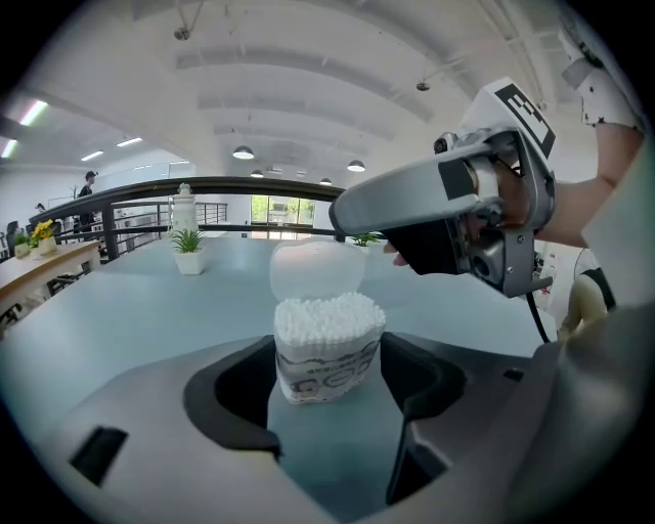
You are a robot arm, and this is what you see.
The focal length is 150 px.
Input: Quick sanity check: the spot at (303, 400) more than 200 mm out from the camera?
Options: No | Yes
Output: No
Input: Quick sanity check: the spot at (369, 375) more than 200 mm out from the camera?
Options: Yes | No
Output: No
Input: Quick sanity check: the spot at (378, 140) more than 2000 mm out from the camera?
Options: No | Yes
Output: Yes
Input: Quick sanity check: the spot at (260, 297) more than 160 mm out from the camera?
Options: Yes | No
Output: Yes
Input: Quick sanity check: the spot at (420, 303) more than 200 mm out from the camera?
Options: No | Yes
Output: Yes
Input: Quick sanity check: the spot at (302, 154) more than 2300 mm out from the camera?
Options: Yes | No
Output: Yes
